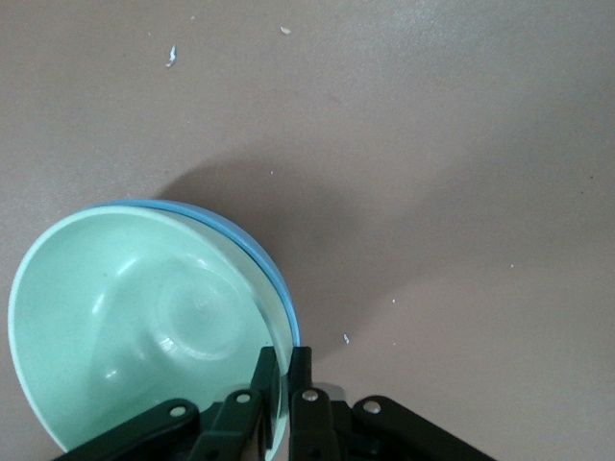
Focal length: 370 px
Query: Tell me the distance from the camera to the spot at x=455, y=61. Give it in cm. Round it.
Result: 19cm
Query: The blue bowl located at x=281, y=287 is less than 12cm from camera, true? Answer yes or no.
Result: no
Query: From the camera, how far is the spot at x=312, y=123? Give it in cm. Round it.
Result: 20cm
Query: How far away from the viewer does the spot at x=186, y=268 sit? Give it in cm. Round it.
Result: 20cm
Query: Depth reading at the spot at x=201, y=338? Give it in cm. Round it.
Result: 21cm
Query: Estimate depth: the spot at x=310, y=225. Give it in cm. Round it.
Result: 21cm
